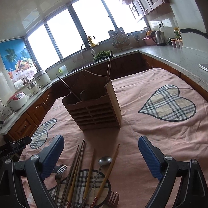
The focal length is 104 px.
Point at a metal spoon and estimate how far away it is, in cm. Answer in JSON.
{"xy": [104, 160], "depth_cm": 23.2}
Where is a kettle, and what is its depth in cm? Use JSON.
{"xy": [159, 37], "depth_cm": 97.8}
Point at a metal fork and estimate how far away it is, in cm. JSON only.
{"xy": [59, 173], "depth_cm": 23.9}
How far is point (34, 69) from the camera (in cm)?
200.5
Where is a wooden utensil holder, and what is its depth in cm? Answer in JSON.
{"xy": [95, 108], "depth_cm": 28.8}
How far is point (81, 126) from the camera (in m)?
0.351
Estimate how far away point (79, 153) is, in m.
0.280
